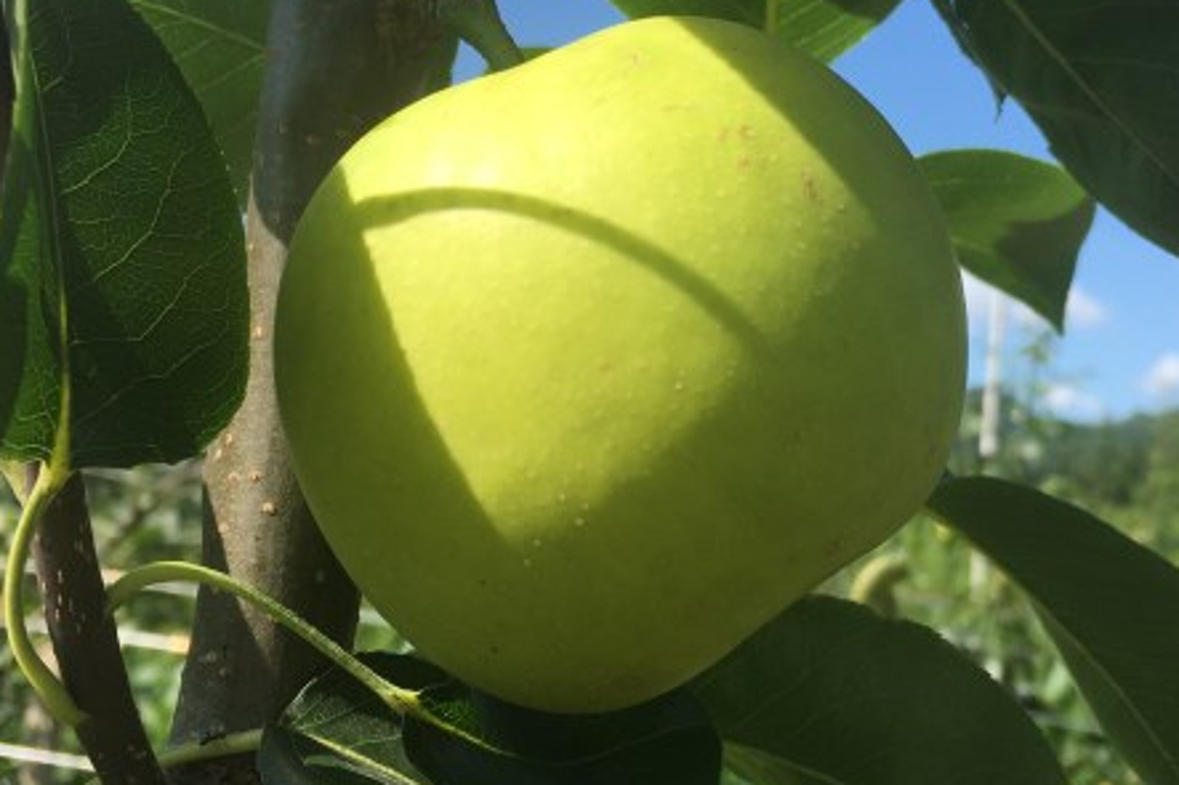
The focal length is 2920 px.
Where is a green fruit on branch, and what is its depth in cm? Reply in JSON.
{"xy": [618, 355], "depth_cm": 32.2}
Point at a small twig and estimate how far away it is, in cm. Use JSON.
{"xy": [113, 703], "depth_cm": 32.9}
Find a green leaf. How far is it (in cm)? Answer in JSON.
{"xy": [1135, 54], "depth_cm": 38.9}
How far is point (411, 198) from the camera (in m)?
0.33
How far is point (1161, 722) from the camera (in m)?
0.44
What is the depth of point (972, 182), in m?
0.51
